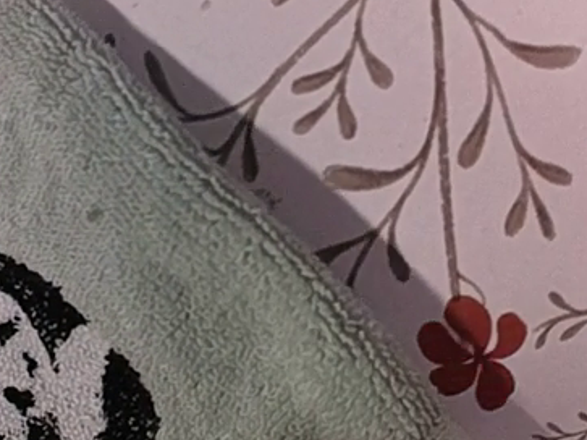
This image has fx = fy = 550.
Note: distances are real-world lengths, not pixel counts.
The direct distance between pixel (405, 379) and pixel (4, 186) works out to nine centimetres.
The z-distance from the camera to pixel (456, 141) is eight centimetres.
The camera is separated from pixel (4, 186) by eleven centimetres.
The Euclidean distance from pixel (230, 309) to pixel (456, 141) measures five centimetres.
The depth of pixel (405, 379) is eight centimetres.
The camera is separated from pixel (482, 65) by eight centimetres.
